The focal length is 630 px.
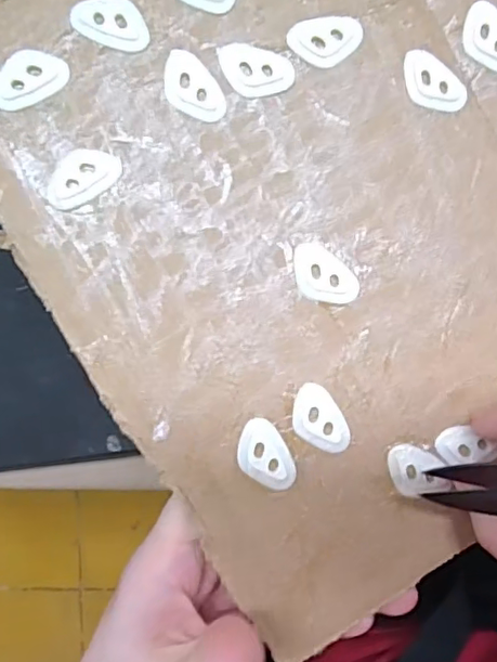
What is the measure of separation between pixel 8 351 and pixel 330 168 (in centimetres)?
14.9

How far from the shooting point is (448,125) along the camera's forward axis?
225mm

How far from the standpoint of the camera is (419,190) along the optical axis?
225 mm

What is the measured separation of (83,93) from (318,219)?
9.0 cm

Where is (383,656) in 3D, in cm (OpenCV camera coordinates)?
(7.6, 18.2, 34.6)

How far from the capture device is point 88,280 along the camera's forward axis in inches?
8.61

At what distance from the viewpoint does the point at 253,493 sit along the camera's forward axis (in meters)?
0.219

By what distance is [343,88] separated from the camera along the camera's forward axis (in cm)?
22.3

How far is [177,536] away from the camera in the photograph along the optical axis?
0.217 metres

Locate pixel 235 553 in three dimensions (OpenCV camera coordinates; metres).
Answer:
(-0.004, 0.077, 0.217)

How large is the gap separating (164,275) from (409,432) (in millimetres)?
104

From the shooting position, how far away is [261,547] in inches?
8.61

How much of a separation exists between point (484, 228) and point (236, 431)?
0.381ft

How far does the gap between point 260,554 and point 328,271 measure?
0.334 feet

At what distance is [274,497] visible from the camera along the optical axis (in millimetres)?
220

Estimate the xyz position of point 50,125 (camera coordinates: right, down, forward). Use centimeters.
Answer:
(-6.6, -6.9, 21.8)

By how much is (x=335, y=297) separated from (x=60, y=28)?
0.129 m

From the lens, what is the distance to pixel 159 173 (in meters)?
0.220
